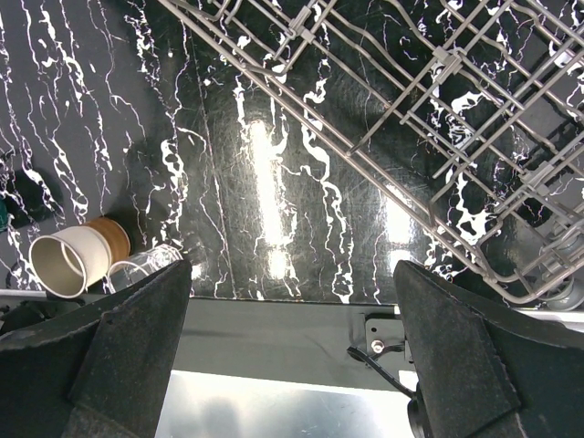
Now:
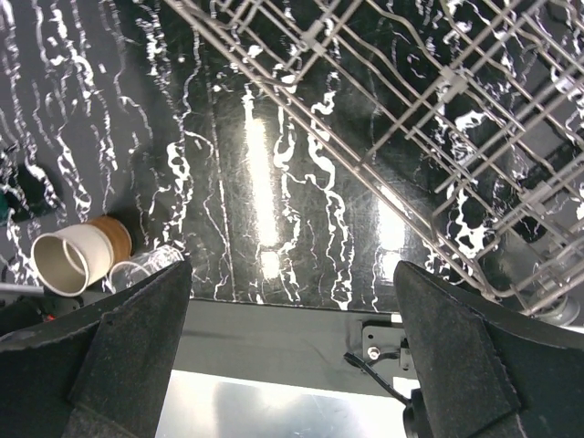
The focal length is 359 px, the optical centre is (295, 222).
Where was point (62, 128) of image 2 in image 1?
[56, 130]
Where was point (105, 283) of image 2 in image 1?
[106, 285]
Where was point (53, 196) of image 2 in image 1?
[51, 200]
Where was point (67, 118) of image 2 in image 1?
[60, 120]
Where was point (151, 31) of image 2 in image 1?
[139, 27]
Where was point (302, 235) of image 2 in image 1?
[300, 229]
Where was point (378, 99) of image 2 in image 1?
[370, 85]
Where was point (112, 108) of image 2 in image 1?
[104, 107]
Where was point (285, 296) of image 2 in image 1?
[285, 291]
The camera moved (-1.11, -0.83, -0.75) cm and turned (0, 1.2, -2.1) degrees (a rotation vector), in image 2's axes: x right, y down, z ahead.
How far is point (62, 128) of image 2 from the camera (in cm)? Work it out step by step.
Same point in image 1: (56, 130)
Lens distortion: small
Without the rotation = (56, 130) rotated by (0, -1.2, 2.1) degrees = (49, 120)
Parallax in x = 49 - 62 = -13 px
Pixels from centre = 49 - 295 = -246 px
Depth = (focal length × move right - pixels from centre × move ahead) / parallax = (359 × (-1.11) - (-246) × (-0.75)) / (-13) = (-398.49 - 184.5) / (-13) = -582.99 / (-13) = 44.8 cm
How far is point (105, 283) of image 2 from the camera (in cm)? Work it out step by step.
Same point in image 1: (106, 285)
Lens distortion: small
Without the rotation = (106, 285) rotated by (0, -1.2, 2.1) degrees = (94, 279)
Parallax in x = 94 - 105 = -11 px
Pixels from centre = 94 - 295 = -201 px
Depth = (focal length × move right - pixels from centre × move ahead) / parallax = (359 × (-1.11) - (-201) × (-0.75)) / (-11) = (-398.49 - 150.75) / (-11) = -549.24 / (-11) = 49.9 cm
